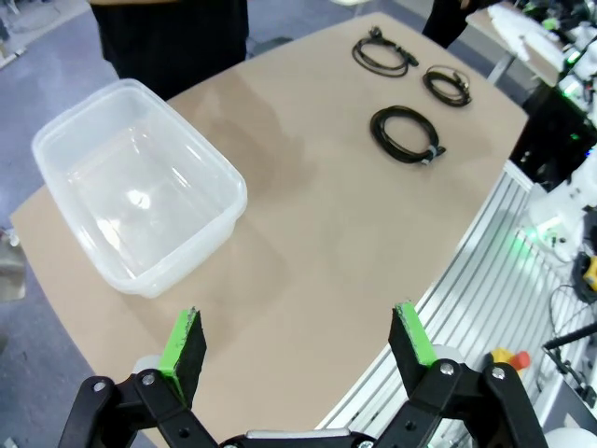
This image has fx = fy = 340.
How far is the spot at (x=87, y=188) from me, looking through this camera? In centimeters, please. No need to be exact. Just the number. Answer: 49
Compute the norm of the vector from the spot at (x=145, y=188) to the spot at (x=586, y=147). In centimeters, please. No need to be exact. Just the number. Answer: 284
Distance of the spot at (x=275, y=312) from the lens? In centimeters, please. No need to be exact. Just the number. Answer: 46
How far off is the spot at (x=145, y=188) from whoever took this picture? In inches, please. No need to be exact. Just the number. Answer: 20
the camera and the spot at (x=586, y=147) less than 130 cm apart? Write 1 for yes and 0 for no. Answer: 0
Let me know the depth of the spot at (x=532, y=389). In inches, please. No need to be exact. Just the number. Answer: 24
